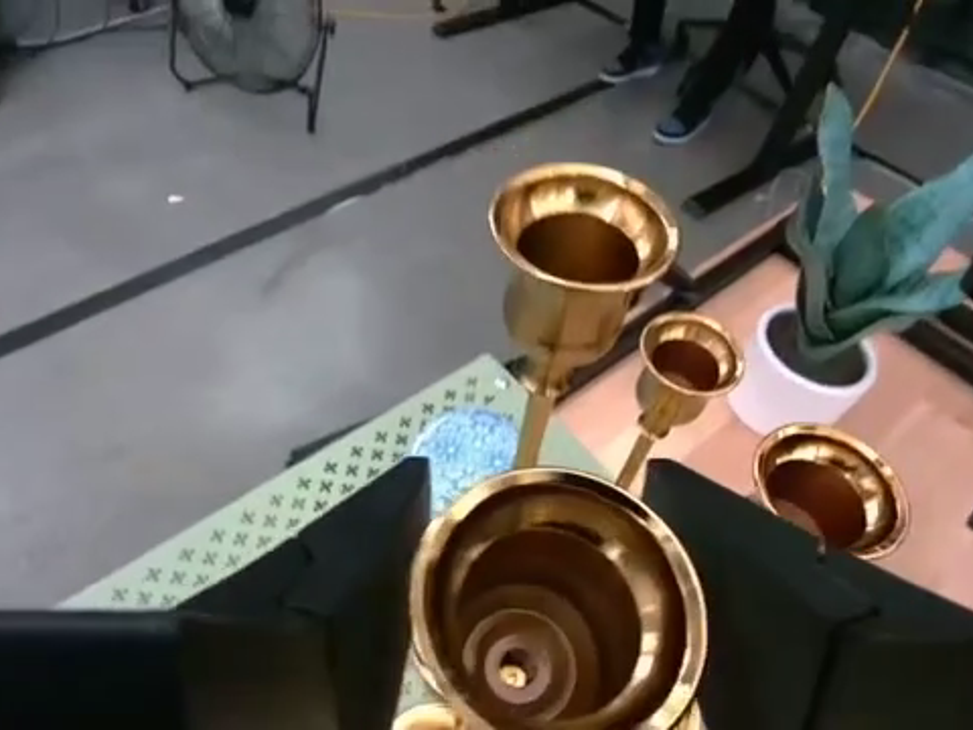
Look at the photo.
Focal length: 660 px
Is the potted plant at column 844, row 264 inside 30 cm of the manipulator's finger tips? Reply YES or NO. NO
